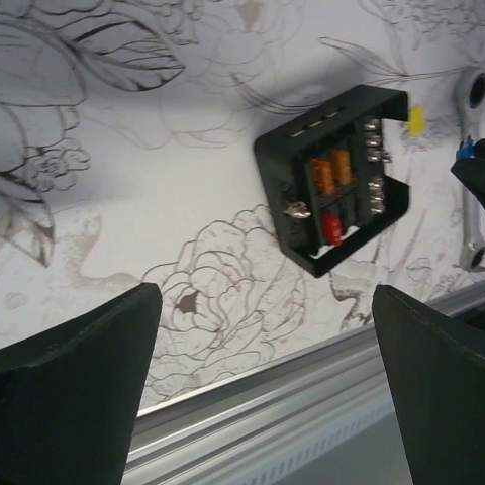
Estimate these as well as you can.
- fingertips → the yellow fuse at (341, 156): 9.7 cm
- the silver wrench left/right from fingers: Right 15.3 cm
- the silver wrench distance to camera: 28.8 cm
